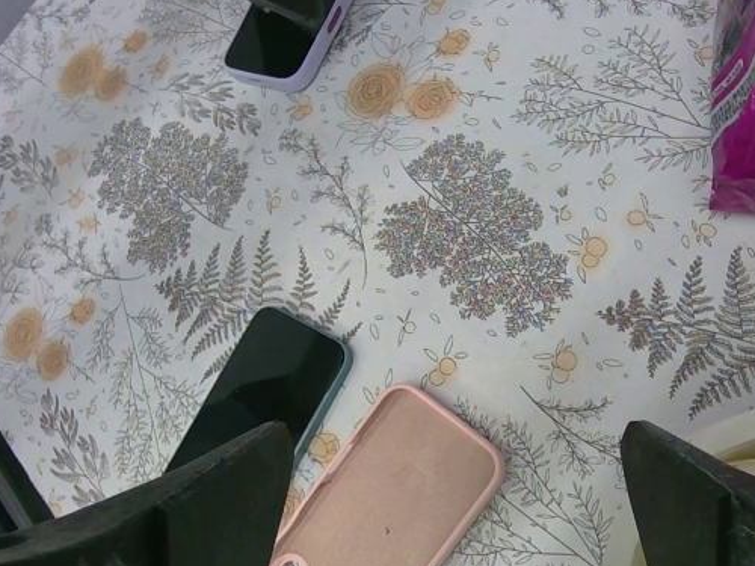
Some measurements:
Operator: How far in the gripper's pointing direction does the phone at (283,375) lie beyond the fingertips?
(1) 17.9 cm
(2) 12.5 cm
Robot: 2
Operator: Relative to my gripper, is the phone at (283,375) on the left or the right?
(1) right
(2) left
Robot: 2
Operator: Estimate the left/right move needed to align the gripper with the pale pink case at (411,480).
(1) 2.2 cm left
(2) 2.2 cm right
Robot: 1
